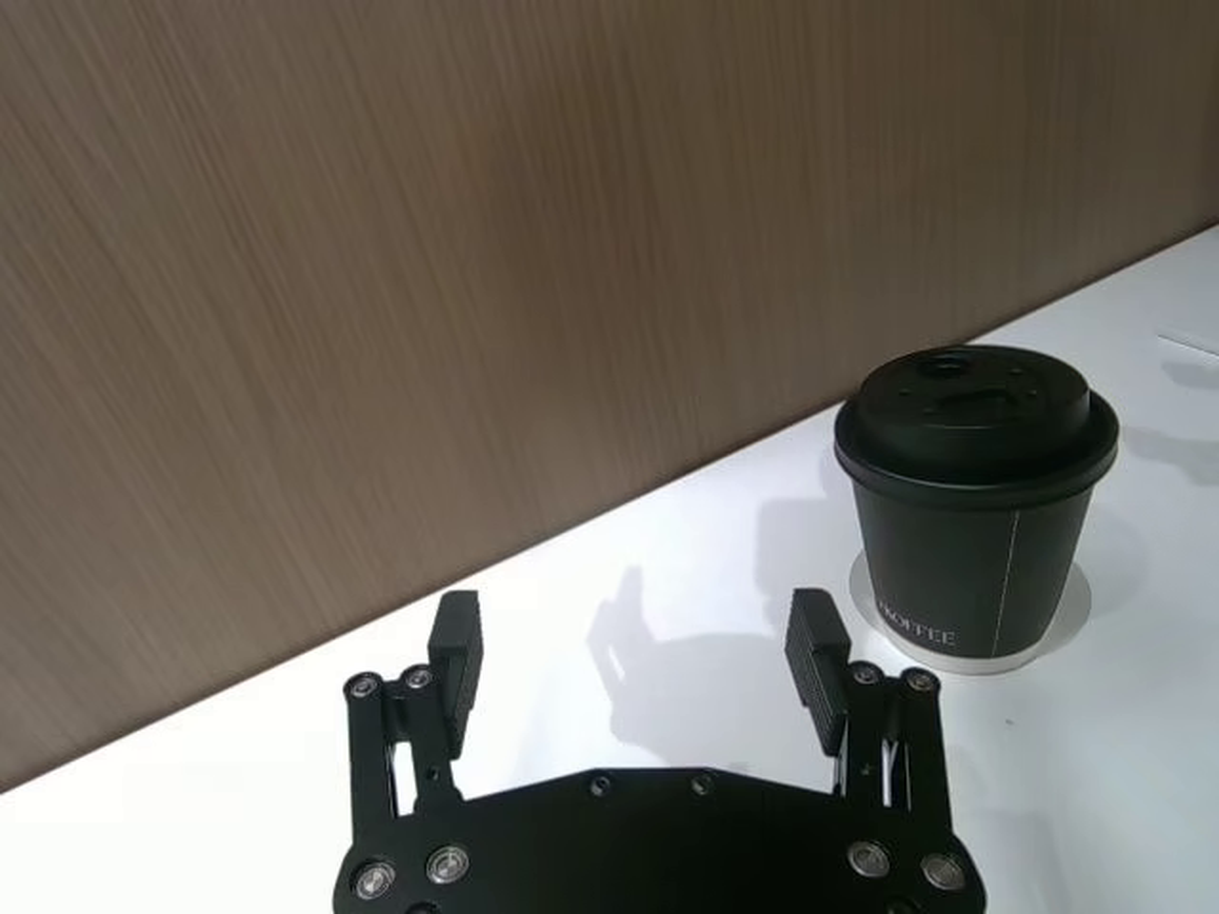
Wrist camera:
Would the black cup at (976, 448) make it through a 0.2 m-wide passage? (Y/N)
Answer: Y
